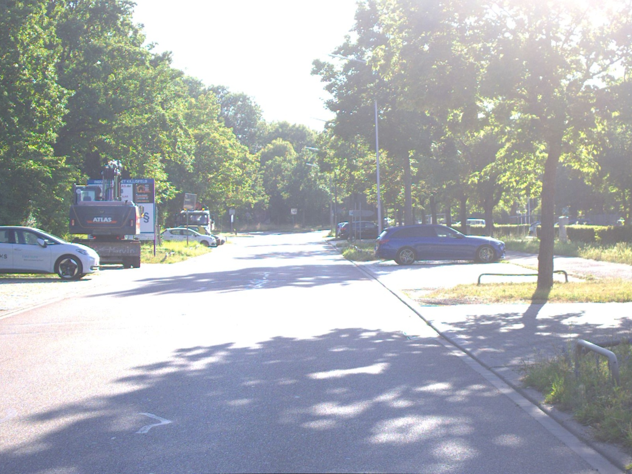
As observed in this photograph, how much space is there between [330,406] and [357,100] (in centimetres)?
4866

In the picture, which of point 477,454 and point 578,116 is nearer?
point 477,454

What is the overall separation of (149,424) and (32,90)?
51.8 metres

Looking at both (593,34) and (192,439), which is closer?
(192,439)

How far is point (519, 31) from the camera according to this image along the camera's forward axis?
25.1m

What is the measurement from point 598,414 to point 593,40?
15.7m

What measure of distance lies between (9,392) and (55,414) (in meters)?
1.92

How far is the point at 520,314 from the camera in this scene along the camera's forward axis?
22106 mm

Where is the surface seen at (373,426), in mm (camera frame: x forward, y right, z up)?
(10198, 430, -1413)

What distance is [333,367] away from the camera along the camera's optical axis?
14384 millimetres

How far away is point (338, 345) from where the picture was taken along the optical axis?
17357 mm

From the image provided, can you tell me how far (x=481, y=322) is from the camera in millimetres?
21131

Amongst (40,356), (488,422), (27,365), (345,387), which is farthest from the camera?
(40,356)

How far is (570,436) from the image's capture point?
32.3 ft

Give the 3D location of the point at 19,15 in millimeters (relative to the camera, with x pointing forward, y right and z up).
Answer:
(57343, -12575, 9326)

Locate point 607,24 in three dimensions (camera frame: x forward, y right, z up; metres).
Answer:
(29.41, 6.32, 4.57)

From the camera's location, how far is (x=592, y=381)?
11.4 m

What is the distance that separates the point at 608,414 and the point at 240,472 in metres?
3.09

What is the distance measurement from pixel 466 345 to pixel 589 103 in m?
9.71

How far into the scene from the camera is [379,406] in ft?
37.4

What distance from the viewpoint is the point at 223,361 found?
15.2 meters

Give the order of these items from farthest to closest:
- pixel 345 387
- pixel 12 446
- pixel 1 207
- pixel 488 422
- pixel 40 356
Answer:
pixel 1 207 → pixel 40 356 → pixel 345 387 → pixel 488 422 → pixel 12 446

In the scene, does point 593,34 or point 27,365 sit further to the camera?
point 593,34
